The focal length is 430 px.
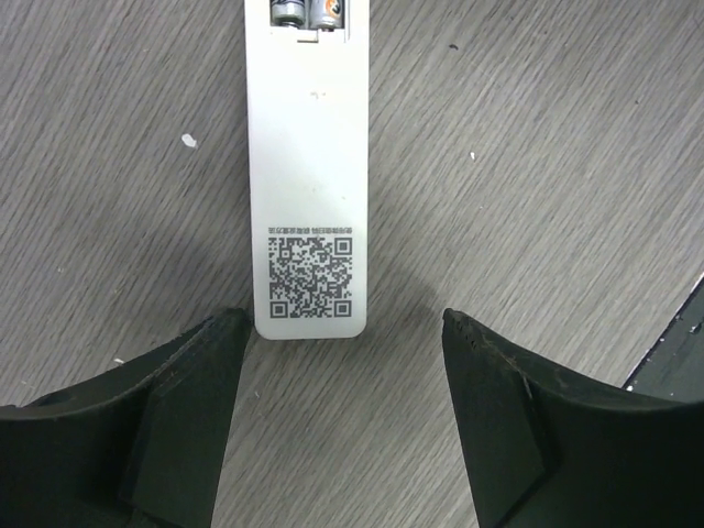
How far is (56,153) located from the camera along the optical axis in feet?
0.452

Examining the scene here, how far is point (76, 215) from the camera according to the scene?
5.57 inches

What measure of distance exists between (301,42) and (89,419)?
4.28 inches

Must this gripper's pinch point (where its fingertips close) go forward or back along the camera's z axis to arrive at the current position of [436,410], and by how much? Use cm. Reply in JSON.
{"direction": "forward", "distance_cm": 1.8}

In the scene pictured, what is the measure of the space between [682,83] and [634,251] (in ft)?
0.208

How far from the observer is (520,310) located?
0.541 feet

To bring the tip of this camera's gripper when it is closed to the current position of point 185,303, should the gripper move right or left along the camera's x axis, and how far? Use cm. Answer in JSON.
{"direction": "left", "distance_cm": 5.5}

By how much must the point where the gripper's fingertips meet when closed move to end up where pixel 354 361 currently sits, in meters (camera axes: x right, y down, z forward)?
(0.004, 0.017, 0.011)

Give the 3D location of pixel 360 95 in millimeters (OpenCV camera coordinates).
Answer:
(2, -50, 126)

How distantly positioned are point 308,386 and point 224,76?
0.365 feet

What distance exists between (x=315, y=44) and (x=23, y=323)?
0.435 ft

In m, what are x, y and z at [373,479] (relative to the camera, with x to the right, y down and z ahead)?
(0.008, 0.084, 0.170)

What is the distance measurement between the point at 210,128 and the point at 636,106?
0.152 metres

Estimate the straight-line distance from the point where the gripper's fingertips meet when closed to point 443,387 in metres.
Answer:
0.051

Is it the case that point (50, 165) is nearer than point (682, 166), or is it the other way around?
point (50, 165)

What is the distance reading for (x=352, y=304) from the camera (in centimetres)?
13.6

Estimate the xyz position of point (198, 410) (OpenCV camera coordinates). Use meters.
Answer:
(-0.037, 0.034, 0.103)

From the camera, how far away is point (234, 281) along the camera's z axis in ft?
0.496

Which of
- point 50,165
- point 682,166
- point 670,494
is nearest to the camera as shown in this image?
point 670,494

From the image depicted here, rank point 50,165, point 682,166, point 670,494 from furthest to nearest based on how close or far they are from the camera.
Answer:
point 682,166 → point 50,165 → point 670,494

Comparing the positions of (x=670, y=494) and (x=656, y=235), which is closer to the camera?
(x=670, y=494)

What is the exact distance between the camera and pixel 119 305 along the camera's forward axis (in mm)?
148

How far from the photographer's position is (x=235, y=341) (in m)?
0.137

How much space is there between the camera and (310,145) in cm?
12.6

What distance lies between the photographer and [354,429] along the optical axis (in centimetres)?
16.5

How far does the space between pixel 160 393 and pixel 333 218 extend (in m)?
0.070

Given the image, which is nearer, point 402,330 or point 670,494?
point 670,494
